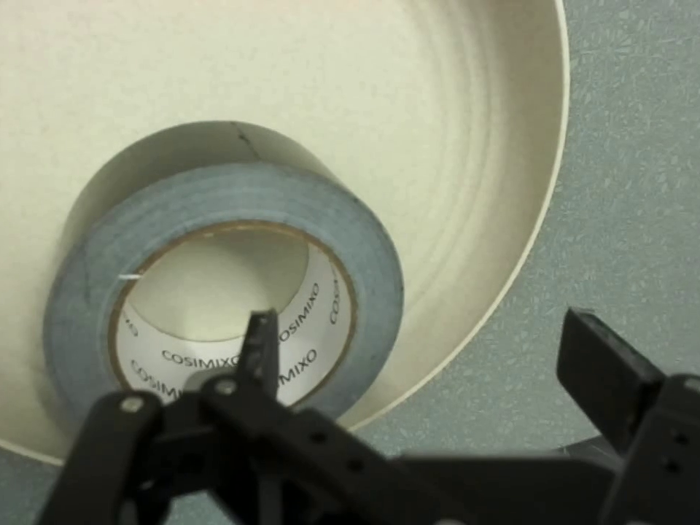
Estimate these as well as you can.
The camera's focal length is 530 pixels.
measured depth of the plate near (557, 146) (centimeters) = 20.5
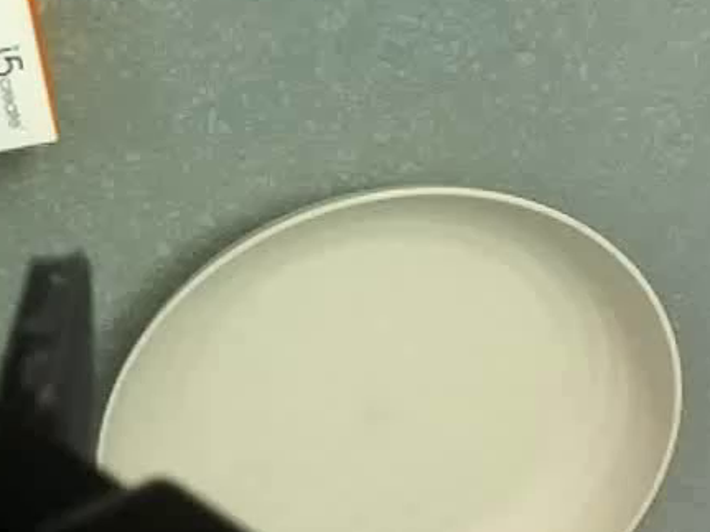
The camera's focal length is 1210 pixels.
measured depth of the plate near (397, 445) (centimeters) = 56.5
